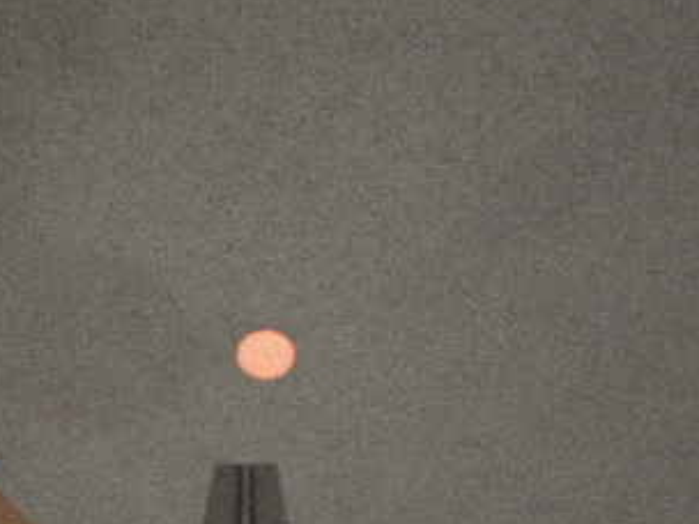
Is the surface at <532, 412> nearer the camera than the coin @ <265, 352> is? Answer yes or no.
no

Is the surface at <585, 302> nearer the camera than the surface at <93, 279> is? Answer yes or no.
no

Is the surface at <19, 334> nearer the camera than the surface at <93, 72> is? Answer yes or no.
no

